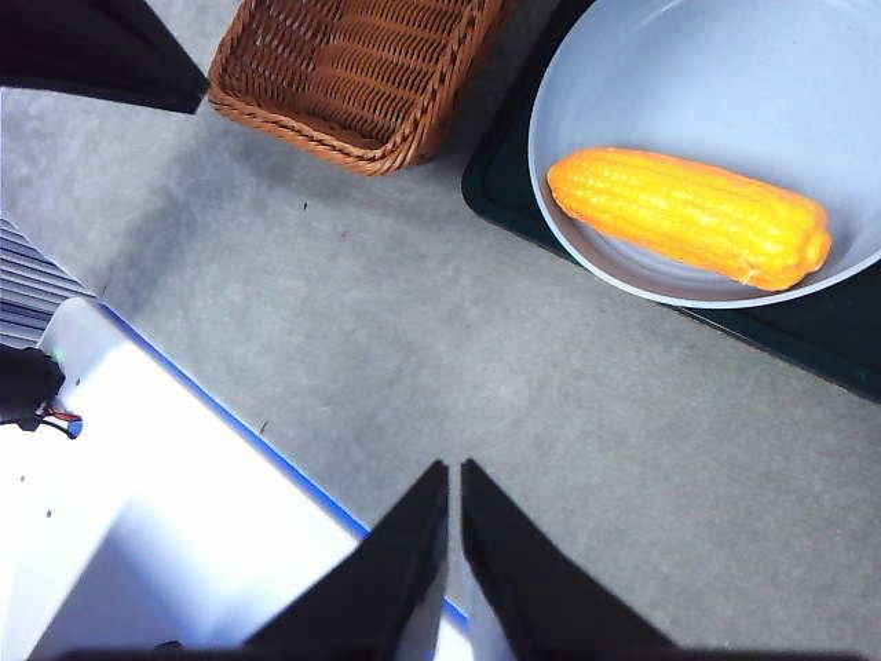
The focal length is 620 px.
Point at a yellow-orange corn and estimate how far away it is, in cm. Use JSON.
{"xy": [757, 233], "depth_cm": 25.9}
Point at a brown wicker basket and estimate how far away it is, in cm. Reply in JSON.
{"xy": [355, 81], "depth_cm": 42.8}
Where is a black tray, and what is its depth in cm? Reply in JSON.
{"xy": [823, 331], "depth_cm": 28.1}
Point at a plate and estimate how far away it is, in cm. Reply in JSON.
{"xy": [757, 88], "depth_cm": 31.7}
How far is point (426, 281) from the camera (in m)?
0.383
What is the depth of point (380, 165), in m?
0.343
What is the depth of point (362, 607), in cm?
7.2
